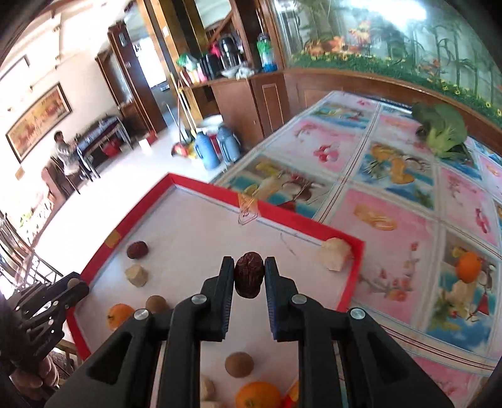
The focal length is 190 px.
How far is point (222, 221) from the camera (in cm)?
21.5
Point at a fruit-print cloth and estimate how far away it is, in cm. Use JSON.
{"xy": [392, 195], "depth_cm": 19.4}
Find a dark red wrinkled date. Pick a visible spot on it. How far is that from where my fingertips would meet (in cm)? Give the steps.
Where the fingertips would meet: at (250, 265), depth ≈ 12.9 cm
Dark red wrinkled date: at (249, 275), depth ≈ 11.0 cm
Ahead = object depth - fingertip depth = 11.0 - 12.9 = -1.9 cm
Right of the fingertips ≈ -0.1 cm
Down from the fingertips ≈ 0.1 cm
Straight-line distance = √(ahead² + right² + down²) = √((-1.9)² + (-0.1)² + 0.1²) = 1.9 cm
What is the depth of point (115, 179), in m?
2.28
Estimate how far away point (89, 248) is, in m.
1.45
